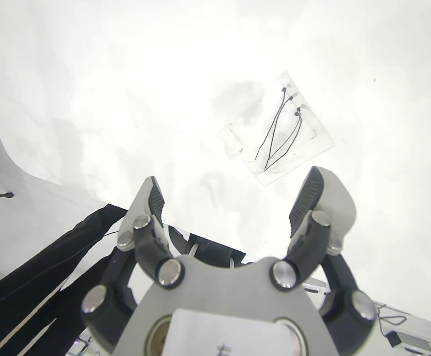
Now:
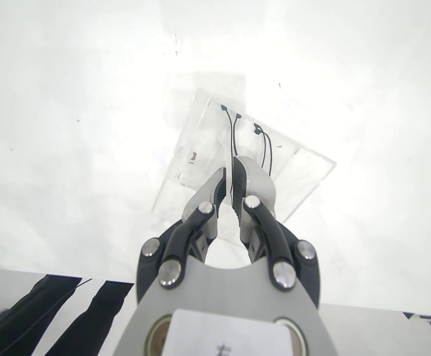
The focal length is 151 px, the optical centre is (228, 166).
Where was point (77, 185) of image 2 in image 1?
[165, 155]
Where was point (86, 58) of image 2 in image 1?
[197, 87]
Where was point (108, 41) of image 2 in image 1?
[212, 82]
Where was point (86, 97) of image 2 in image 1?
[190, 107]
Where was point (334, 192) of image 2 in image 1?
hidden
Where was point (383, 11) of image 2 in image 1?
[371, 90]
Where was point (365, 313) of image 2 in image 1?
hidden
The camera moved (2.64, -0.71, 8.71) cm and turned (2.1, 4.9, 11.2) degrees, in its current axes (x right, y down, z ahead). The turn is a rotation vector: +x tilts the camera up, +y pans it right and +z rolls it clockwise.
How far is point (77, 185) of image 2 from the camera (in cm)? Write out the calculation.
Same point in image 1: (165, 155)
Lens distortion: small
With the camera's turn undone = (165, 155) rotated by (-2.1, -4.9, -11.2) degrees = (149, 174)
Parallax in x = 149 - 77 = 72 px
Pixels from centre = 149 - 228 = -79 px
Depth = (focal length * move right - pixels from centre * move ahead) / parallax = (151 * 2.64 - (-79) * 8.71) / 72 = (398.64 - (-688.09)) / 72 = 1086.73 / 72 = 15.1 cm
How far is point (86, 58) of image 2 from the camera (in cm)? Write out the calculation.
Same point in image 1: (197, 87)
Lens distortion: small
With the camera's turn undone = (197, 87) rotated by (-2.1, -4.9, -11.2) degrees = (170, 101)
Parallax in x = 170 - 86 = 84 px
Pixels from centre = 170 - 228 = -58 px
Depth = (focal length * move right - pixels from centre * move ahead) / parallax = (151 * 2.64 - (-58) * 8.71) / 84 = (398.64 - (-505.18)) / 84 = 903.82 / 84 = 10.8 cm
